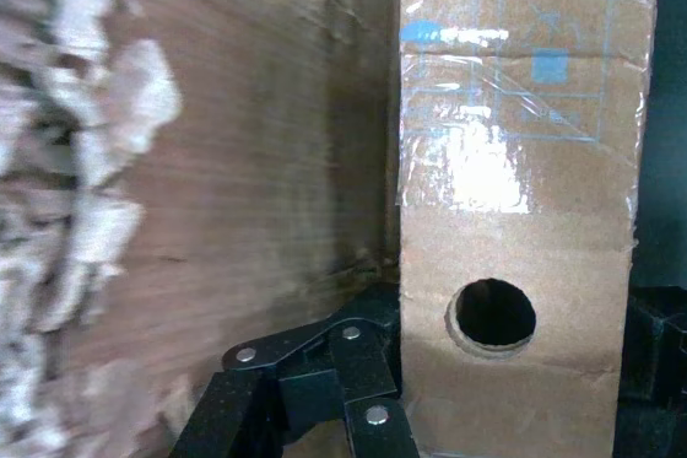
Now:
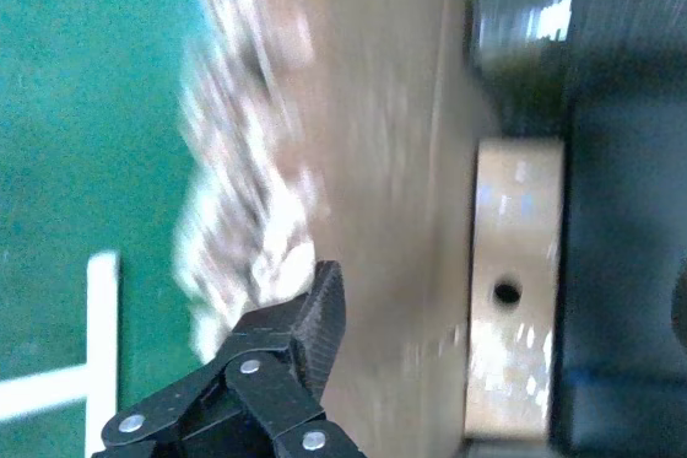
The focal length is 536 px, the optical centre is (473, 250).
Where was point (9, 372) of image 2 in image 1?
out of view
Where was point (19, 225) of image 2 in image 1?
out of view
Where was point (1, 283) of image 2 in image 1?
out of view
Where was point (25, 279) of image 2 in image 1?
out of view
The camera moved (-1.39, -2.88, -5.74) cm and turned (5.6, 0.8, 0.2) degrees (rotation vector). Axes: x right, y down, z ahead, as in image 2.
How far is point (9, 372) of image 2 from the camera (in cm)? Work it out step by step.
Match in image 1: out of view, so can't triangulate
Estimated depth ≈ 40.1 cm
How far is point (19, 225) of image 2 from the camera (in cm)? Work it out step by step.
Match in image 1: out of view, so can't triangulate
Estimated depth ≈ 38.7 cm
